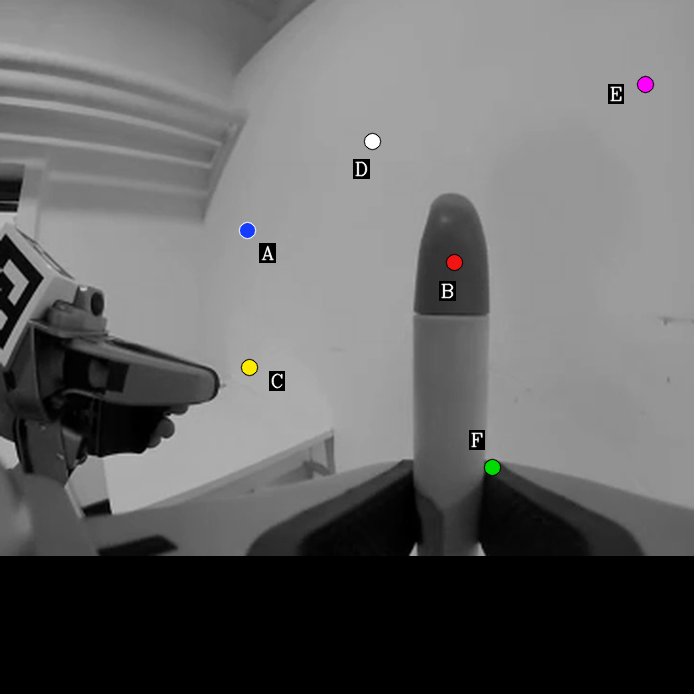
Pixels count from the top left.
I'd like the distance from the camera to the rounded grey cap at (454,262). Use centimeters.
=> around 7.9 centimetres
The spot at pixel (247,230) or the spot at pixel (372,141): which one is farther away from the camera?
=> the spot at pixel (247,230)
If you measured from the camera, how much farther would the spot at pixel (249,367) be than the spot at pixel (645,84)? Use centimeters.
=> around 94.7 centimetres
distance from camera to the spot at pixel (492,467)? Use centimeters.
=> around 7.7 centimetres
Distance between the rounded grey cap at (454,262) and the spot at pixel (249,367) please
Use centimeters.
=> around 129.5 centimetres
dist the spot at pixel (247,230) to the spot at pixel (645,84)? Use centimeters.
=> around 134.7 centimetres
